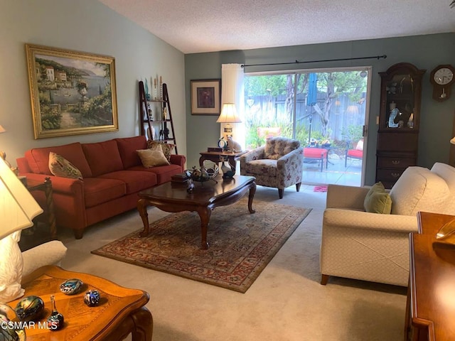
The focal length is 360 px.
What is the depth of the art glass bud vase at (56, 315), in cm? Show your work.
Edge pixels: (54, 295), (54, 330)
Real size ≈ 13.2 cm
Size in the image = 330 - 295 = 35 px
Distance from the camera = focal length · real size / size in the image = 360 · 13.2 / 35 = 135.8 cm
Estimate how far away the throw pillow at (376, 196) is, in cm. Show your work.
Edge pixels: (379, 181), (379, 213)
Real size ≈ 23.9 cm
Size in the image = 213 - 181 = 32 px
Distance from the camera = focal length · real size / size in the image = 360 · 23.9 / 32 = 268.9 cm
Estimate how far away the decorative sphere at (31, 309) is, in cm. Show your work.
Edge pixels: (14, 308), (44, 308)
Real size ≈ 11.3 cm
Size in the image = 44 - 14 = 30 px
Distance from the camera = focal length · real size / size in the image = 360 · 11.3 / 30 = 135.6 cm
